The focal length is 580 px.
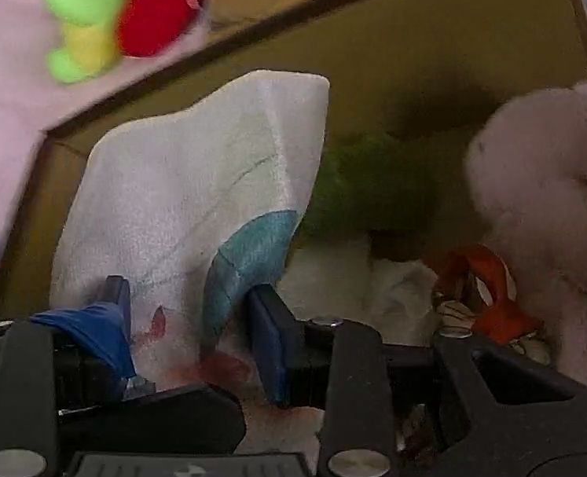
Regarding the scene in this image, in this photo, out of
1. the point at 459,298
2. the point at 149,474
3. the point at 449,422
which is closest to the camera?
the point at 149,474

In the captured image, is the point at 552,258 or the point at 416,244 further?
the point at 416,244

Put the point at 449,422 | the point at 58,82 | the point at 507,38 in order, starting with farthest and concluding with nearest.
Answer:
1. the point at 58,82
2. the point at 507,38
3. the point at 449,422

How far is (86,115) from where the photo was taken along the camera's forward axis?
0.33 metres

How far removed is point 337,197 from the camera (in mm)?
246

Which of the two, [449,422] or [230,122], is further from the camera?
[230,122]

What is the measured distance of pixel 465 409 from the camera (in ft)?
0.24

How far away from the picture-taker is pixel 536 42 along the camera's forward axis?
22.5cm

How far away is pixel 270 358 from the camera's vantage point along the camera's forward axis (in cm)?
10.8

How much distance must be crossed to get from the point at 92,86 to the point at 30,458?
0.59 metres

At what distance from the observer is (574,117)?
194 mm

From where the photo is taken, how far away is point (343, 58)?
0.26 meters

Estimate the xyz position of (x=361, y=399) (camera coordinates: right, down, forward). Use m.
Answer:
(0.010, 0.022, 0.077)

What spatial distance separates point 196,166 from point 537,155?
0.401ft

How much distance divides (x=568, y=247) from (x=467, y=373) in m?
0.11

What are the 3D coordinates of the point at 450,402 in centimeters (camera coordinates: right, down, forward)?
(2.3, 2.4, 8.1)

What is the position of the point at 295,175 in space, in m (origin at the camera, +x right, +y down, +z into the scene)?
(0.001, -0.015, 0.141)

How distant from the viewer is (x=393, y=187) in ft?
0.87

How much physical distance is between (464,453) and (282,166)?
0.09m

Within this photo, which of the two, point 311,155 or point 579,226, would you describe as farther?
point 579,226

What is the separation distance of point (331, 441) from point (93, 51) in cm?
56.7

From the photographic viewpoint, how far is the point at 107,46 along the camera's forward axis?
552 mm

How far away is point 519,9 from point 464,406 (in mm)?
188
